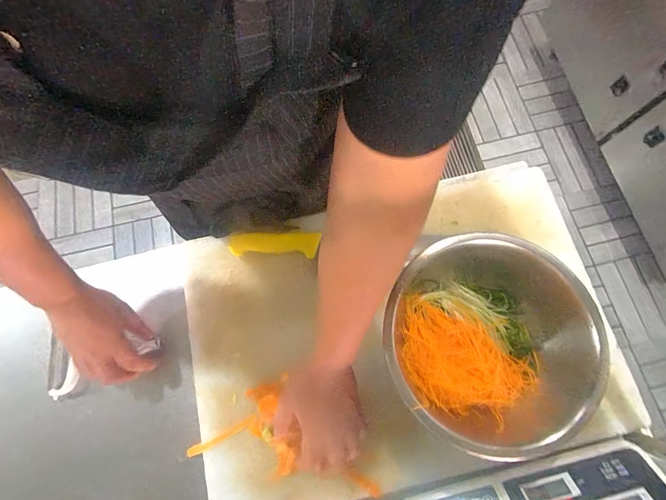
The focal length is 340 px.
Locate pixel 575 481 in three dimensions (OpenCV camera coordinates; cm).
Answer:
(31.7, 30.2, 43.9)

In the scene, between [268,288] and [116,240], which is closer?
[268,288]

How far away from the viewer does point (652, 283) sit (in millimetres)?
1458

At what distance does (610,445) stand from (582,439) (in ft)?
0.105

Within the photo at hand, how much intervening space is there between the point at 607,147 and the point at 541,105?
42.7cm

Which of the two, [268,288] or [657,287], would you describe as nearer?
[268,288]

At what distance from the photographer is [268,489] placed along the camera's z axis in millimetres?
455

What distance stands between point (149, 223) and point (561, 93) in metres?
1.845

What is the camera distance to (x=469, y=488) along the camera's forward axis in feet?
1.476

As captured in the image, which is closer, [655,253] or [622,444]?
[622,444]

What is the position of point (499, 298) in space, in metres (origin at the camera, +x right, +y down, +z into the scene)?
(0.240, 0.070, 0.485)

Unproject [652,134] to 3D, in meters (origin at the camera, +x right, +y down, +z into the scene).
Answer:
(1.119, -0.402, 1.181)

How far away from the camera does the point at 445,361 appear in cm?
43.6

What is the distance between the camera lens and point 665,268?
137.0 cm

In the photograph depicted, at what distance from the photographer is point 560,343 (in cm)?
44.5

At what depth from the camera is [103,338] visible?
0.443 metres

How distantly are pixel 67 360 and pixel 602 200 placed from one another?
1925 millimetres

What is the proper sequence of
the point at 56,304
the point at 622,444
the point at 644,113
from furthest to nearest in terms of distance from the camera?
the point at 644,113, the point at 622,444, the point at 56,304

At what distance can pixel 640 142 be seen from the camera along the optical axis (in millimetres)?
1246

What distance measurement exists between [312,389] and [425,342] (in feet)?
0.531

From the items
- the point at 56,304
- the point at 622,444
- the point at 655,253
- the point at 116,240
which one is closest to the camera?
the point at 56,304

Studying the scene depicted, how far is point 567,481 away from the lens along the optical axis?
0.440 metres

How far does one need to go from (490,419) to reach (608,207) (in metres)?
1.523
